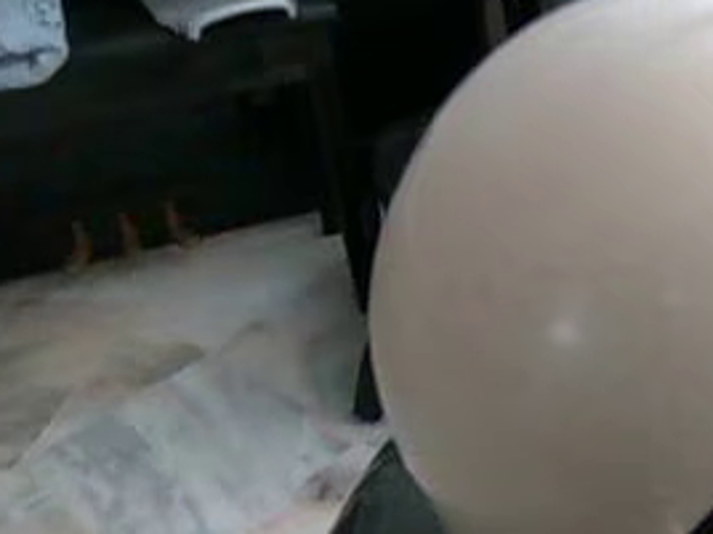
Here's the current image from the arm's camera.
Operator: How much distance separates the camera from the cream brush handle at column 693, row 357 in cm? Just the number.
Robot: 5.3
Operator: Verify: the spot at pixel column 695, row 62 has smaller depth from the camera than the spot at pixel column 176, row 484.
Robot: Yes.
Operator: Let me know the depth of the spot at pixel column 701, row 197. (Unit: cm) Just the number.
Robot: 5.3
